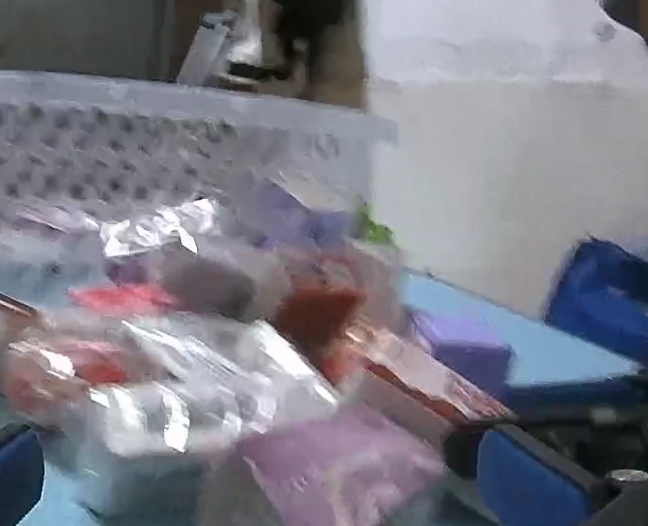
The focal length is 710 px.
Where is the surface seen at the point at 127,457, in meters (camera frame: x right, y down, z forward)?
(-0.051, 0.052, 0.176)

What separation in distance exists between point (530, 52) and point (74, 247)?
0.848 m

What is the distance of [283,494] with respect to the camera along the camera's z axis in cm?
16.9

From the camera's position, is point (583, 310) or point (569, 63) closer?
point (583, 310)

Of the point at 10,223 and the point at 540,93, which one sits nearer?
the point at 10,223

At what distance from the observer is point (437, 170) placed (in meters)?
1.200

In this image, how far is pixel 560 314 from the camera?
808 millimetres

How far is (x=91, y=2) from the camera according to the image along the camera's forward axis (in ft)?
8.023

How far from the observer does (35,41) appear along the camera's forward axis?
2.368 meters

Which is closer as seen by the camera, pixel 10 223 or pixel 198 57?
pixel 10 223

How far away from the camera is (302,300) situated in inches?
11.77

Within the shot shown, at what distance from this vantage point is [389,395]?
0.224 metres

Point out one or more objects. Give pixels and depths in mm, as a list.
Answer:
- purple wrapped pack [324, 497]: 169 mm

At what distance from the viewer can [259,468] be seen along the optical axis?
0.174 m

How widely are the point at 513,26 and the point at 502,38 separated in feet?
0.098

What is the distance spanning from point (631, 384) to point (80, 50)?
2.594m

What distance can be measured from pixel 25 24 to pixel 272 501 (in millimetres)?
2600

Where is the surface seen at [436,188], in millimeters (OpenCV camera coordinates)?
(195, -129, 1201)
